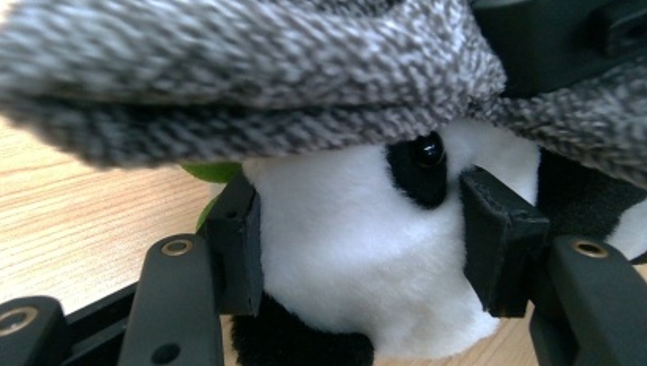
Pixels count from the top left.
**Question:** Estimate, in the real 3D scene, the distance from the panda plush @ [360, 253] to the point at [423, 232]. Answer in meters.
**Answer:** About 0.019 m.

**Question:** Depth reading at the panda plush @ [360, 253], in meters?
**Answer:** About 0.095 m.

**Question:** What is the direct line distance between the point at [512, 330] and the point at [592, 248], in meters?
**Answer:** About 0.110 m.

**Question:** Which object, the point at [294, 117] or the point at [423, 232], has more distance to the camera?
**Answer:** The point at [423, 232].

